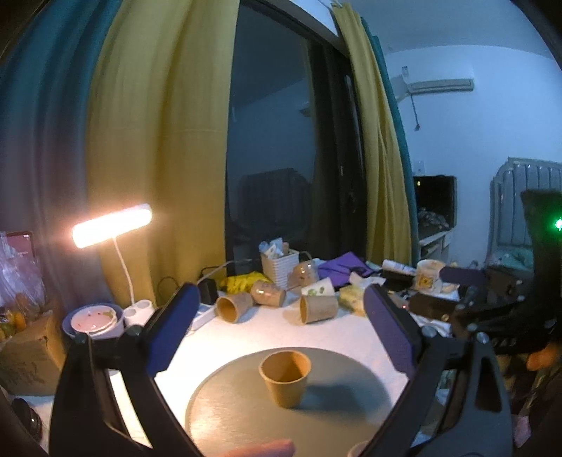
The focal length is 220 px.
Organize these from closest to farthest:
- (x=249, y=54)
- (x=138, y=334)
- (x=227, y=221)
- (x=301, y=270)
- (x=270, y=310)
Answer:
(x=138, y=334)
(x=270, y=310)
(x=301, y=270)
(x=227, y=221)
(x=249, y=54)

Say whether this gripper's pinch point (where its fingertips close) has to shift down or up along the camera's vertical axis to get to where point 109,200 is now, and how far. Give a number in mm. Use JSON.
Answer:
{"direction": "up", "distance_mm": 92}

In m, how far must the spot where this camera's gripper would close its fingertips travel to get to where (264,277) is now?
0.54

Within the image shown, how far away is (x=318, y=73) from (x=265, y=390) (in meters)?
1.62

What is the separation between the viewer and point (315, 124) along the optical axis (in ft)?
4.18

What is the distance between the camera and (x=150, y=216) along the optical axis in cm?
34.2

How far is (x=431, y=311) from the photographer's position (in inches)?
4.96

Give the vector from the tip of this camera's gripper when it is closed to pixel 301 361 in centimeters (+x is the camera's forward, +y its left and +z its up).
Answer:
(14.5, -3.3, -16.3)

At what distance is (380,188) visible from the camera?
1142 mm

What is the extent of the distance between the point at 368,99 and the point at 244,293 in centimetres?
121.6

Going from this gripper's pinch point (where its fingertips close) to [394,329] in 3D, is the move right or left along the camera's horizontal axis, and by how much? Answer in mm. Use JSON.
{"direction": "right", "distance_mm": 50}

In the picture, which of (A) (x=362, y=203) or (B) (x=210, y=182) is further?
(A) (x=362, y=203)

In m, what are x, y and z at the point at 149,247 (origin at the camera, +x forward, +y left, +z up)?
(0.460, 0.317, -0.048)

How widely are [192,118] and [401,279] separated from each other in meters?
0.75

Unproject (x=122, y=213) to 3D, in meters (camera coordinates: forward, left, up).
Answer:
(0.285, 0.256, 0.024)

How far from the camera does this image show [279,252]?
0.68m

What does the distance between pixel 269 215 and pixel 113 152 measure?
2.503ft

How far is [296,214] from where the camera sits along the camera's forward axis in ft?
3.87

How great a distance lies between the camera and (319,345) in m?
0.40

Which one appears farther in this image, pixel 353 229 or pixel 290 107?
pixel 353 229

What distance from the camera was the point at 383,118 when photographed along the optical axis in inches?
43.19

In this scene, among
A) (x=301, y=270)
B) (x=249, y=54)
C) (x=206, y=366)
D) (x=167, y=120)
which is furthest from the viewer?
(x=249, y=54)

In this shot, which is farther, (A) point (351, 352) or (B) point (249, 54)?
(B) point (249, 54)

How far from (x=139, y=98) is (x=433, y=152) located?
221.8cm

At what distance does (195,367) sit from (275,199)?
83.8 cm

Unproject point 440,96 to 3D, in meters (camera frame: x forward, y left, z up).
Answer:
(1.395, -1.615, 1.310)

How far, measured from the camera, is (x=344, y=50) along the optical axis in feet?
3.83
